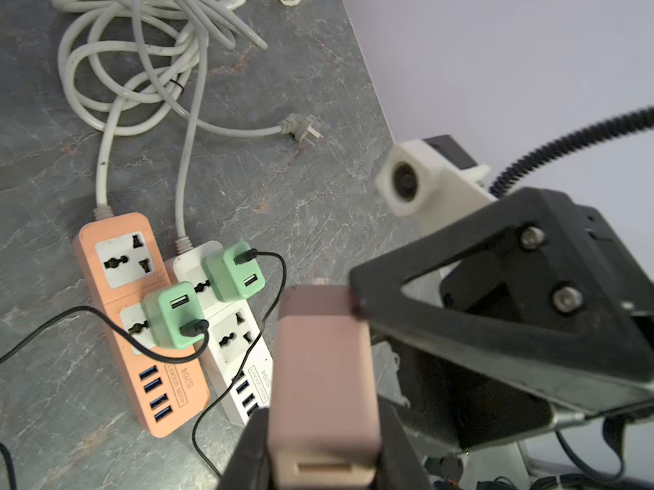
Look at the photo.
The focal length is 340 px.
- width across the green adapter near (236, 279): 1.7 inches.
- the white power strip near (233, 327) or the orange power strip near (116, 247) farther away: The white power strip.
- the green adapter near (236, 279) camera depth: 10.5 inches.
